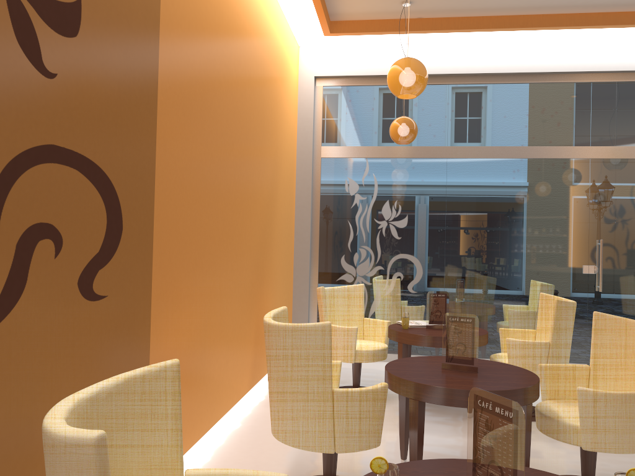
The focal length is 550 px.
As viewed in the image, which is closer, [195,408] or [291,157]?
[195,408]

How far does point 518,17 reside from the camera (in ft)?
19.9

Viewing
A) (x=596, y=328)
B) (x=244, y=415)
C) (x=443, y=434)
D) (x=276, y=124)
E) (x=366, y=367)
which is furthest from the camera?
(x=366, y=367)

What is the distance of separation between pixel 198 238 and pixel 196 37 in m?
1.25

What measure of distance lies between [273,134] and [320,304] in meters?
1.78

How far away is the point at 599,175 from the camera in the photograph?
6.42 metres

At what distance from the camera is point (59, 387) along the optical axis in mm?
2072

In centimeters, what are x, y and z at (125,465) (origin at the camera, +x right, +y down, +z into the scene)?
(-55, 65, 157)

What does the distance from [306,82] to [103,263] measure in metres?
4.98

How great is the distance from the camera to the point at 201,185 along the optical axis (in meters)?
3.52

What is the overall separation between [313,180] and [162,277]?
13.5ft

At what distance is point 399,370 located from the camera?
3183mm

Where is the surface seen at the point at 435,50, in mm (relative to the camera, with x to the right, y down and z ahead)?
(1423, -2259, 6623)

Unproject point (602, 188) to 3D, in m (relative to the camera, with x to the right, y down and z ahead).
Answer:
(3.32, -0.58, 6.41)

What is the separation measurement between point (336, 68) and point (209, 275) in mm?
3982

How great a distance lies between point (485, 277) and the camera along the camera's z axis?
21.6 feet

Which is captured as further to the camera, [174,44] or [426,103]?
[426,103]

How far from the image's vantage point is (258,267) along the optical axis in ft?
16.6

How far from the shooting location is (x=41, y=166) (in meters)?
1.94

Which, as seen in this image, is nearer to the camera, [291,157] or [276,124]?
[276,124]

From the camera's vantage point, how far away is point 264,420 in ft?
14.3

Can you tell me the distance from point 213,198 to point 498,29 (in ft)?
13.6

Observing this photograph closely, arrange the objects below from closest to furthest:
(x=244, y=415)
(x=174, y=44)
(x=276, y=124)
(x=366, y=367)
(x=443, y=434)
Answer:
(x=174, y=44) → (x=443, y=434) → (x=244, y=415) → (x=276, y=124) → (x=366, y=367)
